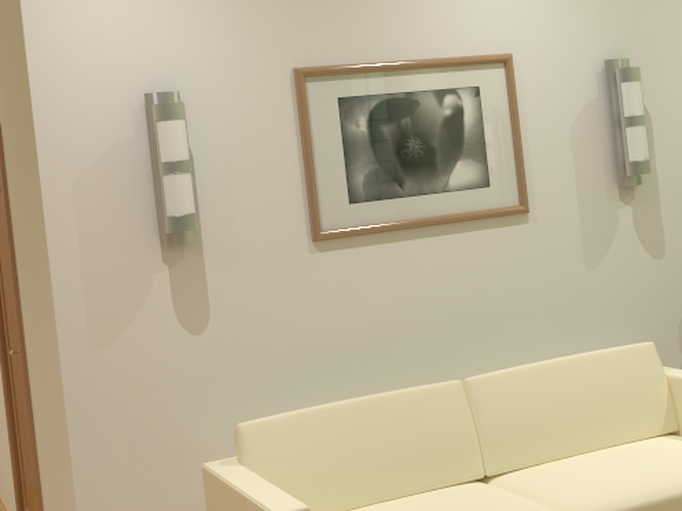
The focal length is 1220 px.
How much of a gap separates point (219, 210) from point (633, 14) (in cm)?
213

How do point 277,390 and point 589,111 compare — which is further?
point 589,111

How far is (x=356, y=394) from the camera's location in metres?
5.00

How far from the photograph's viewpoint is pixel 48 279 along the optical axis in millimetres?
4615

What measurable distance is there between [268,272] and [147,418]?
0.71 metres

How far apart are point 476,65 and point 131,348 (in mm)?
1844

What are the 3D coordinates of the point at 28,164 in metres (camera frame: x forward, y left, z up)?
(4.79, 1.19, 0.35)

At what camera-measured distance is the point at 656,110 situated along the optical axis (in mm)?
5495

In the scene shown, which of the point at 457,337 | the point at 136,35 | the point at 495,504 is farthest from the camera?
the point at 457,337

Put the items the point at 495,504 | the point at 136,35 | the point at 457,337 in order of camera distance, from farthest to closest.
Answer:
the point at 457,337 → the point at 136,35 → the point at 495,504

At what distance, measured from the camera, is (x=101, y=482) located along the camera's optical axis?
464 cm

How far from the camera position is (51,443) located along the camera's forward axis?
5.07 m

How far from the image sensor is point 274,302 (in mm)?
4861

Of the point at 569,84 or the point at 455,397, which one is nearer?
the point at 455,397

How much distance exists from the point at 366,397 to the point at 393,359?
407 millimetres

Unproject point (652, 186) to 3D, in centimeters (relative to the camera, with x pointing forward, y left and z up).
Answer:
(550, -143, 32)

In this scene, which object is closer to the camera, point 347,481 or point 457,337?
point 347,481

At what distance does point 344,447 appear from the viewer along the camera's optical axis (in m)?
4.57

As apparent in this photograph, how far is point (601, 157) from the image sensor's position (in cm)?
539

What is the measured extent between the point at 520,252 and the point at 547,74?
79 cm

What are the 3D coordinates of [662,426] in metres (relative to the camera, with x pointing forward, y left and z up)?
(5.04, -1.34, -0.71)

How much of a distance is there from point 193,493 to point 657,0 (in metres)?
2.99

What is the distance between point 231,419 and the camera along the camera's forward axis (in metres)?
4.81
